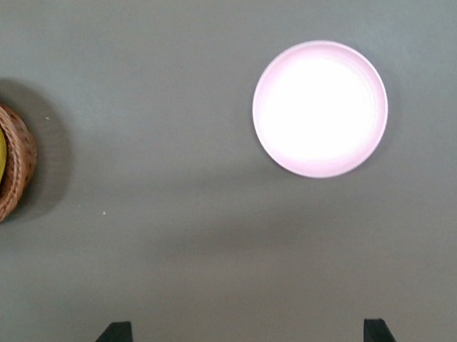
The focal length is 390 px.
With pixel x increasing to the right, is the pink plate at x=320, y=109's x-coordinate minus the image centre's x negative or positive? -> positive
Would the horizontal pixel coordinate of the centre be smaller than that of the basket at x=21, y=144? -> no
